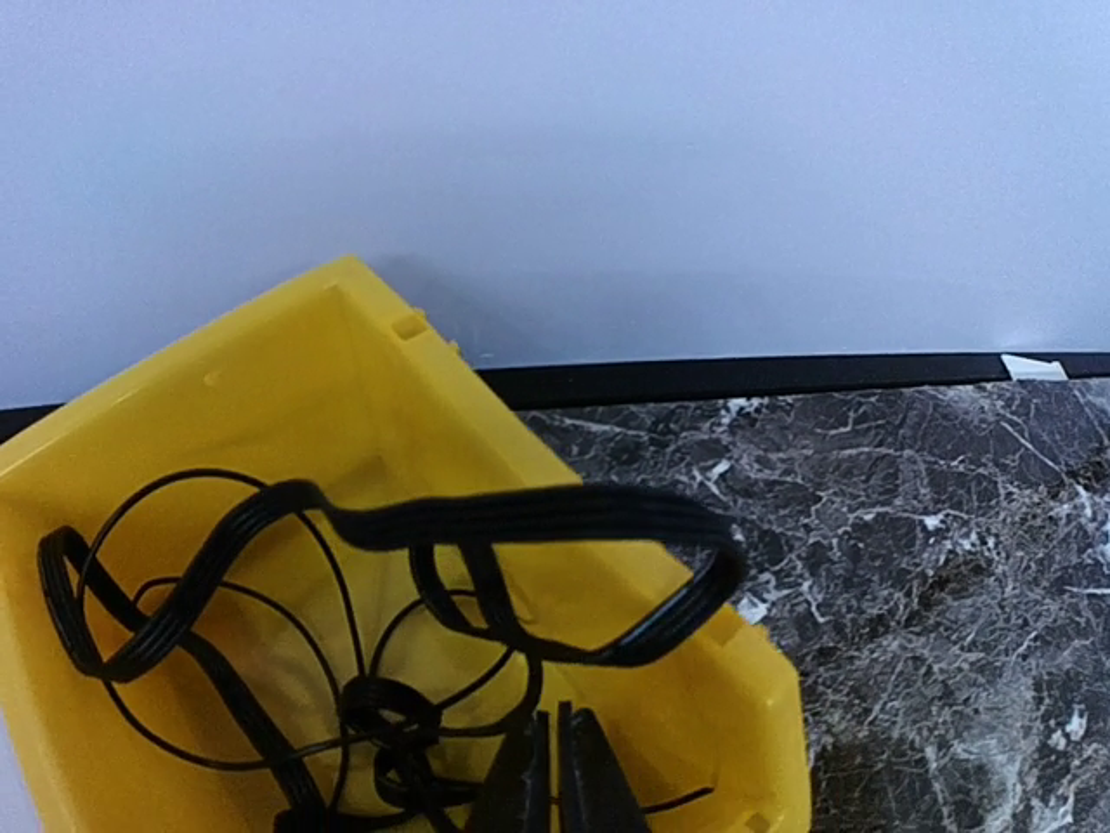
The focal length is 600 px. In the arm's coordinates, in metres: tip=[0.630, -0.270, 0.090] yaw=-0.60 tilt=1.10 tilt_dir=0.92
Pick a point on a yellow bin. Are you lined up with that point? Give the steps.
Yellow bin: pixel (325, 382)
Where the gripper would land if lowered straight down: (531, 770)
Gap right in the image ≈ -0.059 m
Gap up in the image ≈ 0.088 m
Image right, in the arm's axes = (cos(yaw), sin(yaw)) = (cos(-0.60), sin(-0.60)) = (0.825, -0.565)
Image up, in the arm's axes = (-sin(yaw), cos(yaw)) = (0.565, 0.825)
Move = gap right × image right + gap up × image up = -0.059 × (0.825, -0.565) + 0.088 × (0.565, 0.825) = (0.001, 0.106) m
Goal = tip + move = (0.630, -0.270) + (0.001, 0.106) = (0.631, -0.164) m
Distance to move = √(0.001² + 0.106²) = 0.106 m
Lined up (within 0.02 m)? 0.106 ≥ 0.02, so no
